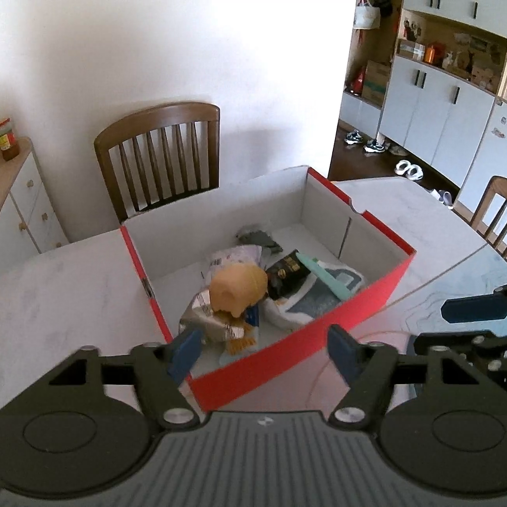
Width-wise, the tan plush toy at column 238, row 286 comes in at 4.7 cm.
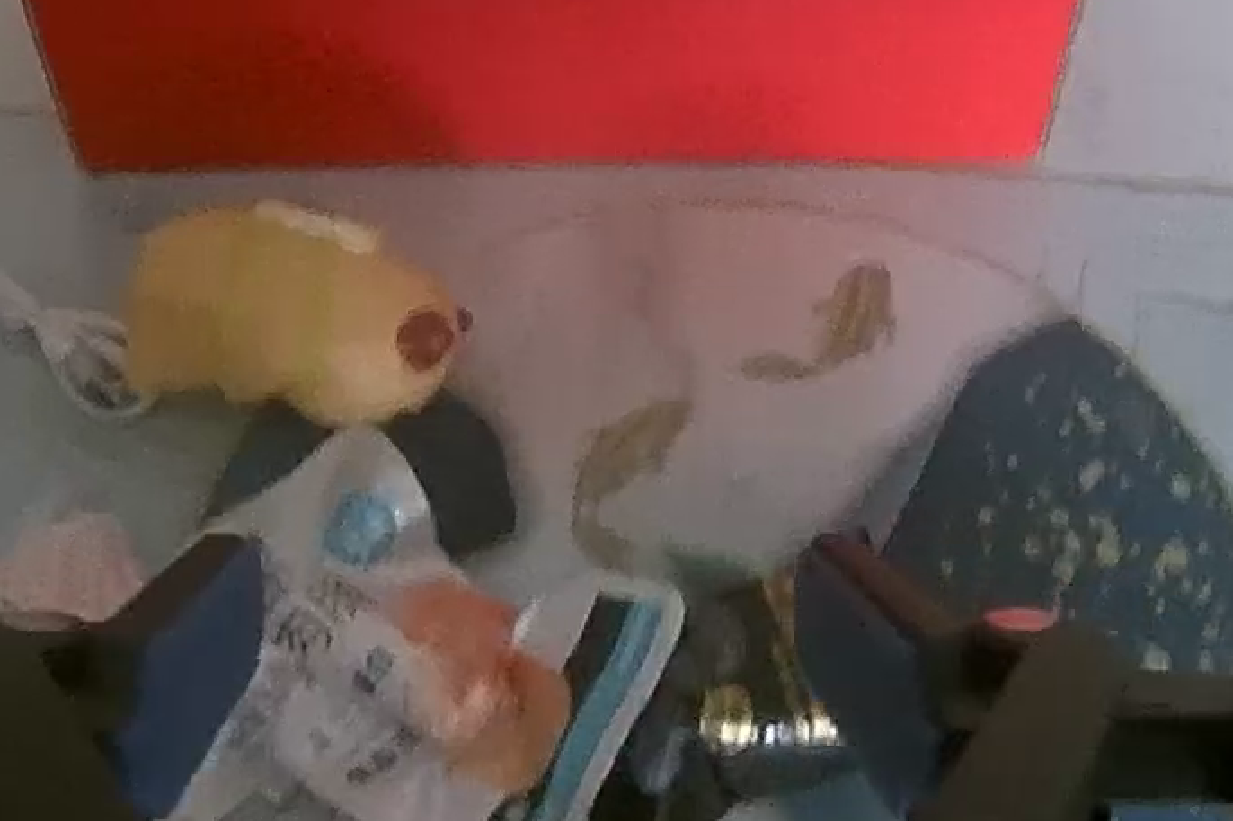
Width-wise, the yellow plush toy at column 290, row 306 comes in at 4.2 cm.
